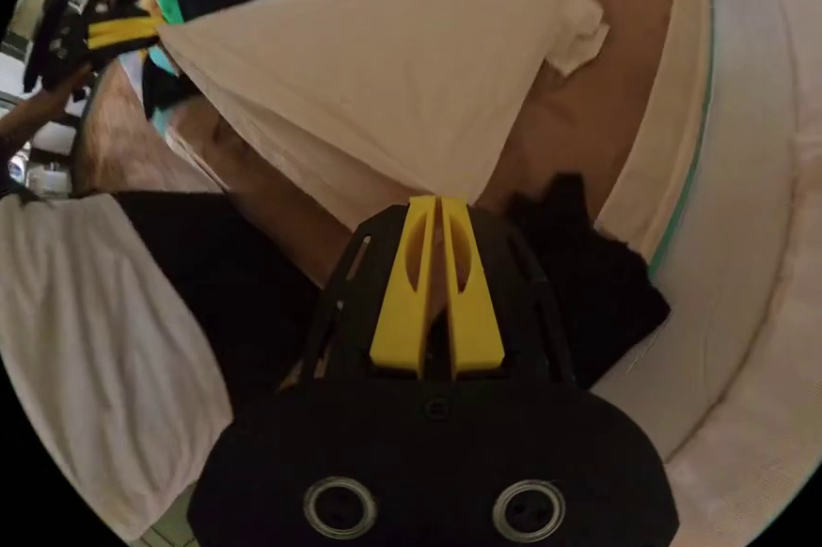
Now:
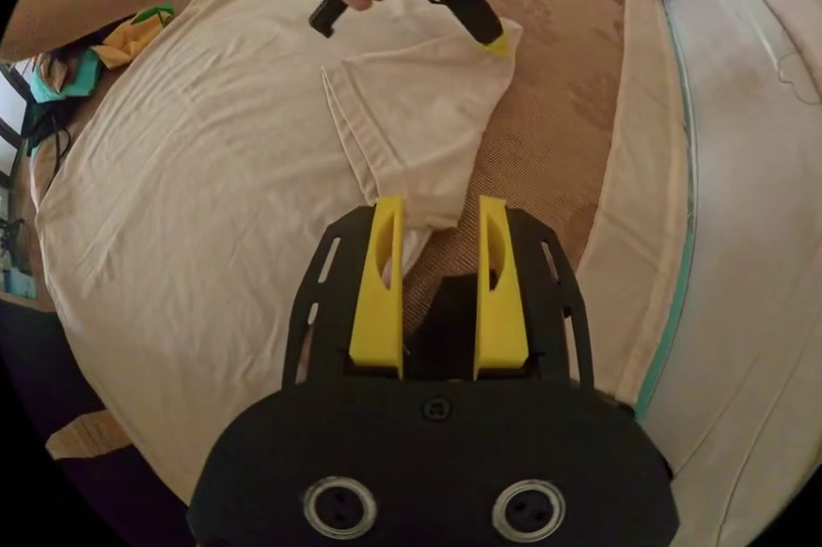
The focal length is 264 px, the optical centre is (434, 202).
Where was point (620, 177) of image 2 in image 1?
[641, 147]
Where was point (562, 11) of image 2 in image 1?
[620, 14]
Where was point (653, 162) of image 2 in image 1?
[668, 137]
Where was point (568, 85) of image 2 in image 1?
[616, 83]
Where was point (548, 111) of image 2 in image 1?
[600, 103]
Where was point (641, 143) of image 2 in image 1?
[662, 124]
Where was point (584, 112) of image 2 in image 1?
[624, 103]
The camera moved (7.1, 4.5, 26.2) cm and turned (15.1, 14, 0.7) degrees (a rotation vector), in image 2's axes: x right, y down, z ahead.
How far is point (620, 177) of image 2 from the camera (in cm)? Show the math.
Same point in image 1: (641, 147)
Lens distortion: too large to triangulate
Depth ≈ 29.1 cm
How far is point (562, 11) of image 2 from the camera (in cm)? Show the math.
Same point in image 1: (620, 14)
Lens distortion: too large to triangulate
Depth ≈ 39.3 cm
